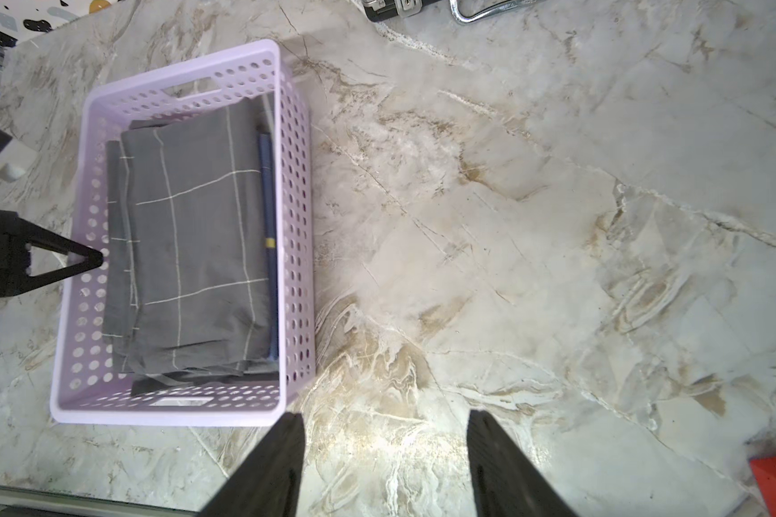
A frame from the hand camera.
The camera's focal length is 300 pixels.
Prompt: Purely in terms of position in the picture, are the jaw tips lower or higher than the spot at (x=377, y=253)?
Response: The jaw tips are lower in the picture.

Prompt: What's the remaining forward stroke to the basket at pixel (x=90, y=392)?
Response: Roughly 158 mm ahead of the tips.

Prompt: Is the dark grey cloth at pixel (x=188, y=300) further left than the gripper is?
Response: Yes

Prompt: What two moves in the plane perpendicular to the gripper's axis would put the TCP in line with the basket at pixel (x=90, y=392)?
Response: The sideways and vertical offset from the gripper's axis to the basket at pixel (x=90, y=392) is 313 mm to the left and 173 mm down.

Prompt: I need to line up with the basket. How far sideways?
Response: Best guess: 313 mm to the left.

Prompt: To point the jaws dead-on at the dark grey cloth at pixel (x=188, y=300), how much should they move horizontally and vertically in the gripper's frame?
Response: Shift 202 mm to the left and 86 mm down.

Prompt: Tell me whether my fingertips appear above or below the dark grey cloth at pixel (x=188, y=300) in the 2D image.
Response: The fingertips appear below the dark grey cloth at pixel (x=188, y=300) in the 2D image.

